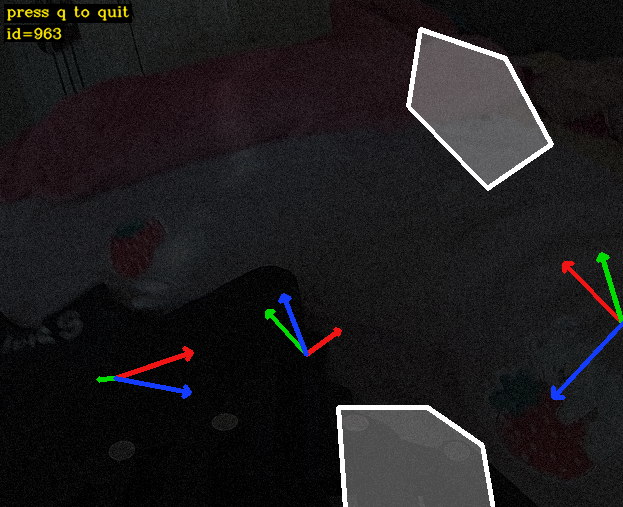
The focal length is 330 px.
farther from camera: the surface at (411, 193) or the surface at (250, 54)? surface at (250, 54)
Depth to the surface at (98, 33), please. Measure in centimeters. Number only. 163.9
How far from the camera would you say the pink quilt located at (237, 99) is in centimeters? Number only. 31.4
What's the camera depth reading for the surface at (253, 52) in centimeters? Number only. 36.5
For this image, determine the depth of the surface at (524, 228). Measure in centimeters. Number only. 21.9
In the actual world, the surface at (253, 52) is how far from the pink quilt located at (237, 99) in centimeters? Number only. 11.0
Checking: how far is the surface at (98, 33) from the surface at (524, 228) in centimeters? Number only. 272.5
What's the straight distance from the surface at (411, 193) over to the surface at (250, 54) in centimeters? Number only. 27.1
